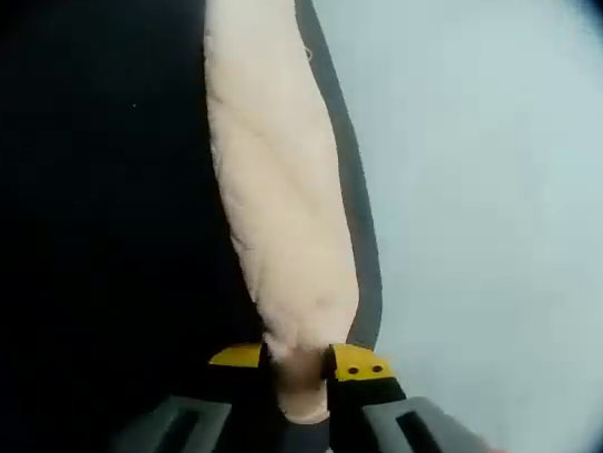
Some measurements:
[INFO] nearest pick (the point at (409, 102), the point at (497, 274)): The point at (497, 274).
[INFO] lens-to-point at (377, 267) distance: 42.3 centimetres.
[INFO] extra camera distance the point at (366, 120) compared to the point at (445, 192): 6.9 centimetres.
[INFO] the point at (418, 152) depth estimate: 41.7 centimetres.
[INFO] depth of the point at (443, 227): 39.8 centimetres.
